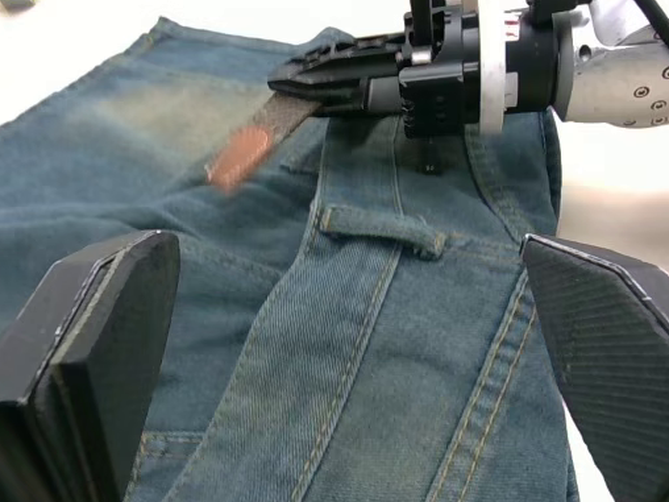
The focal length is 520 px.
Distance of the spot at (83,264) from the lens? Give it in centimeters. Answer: 7.2 centimeters or so.
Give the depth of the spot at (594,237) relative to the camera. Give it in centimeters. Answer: I'd say 28.6 centimeters.
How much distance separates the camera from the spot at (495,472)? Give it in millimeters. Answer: Around 186 millimeters.
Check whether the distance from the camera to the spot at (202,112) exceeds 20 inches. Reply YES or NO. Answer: NO
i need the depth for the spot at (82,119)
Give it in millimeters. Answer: The spot at (82,119) sits about 359 millimeters away.
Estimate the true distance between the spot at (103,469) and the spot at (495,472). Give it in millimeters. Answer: The distance is about 157 millimeters.
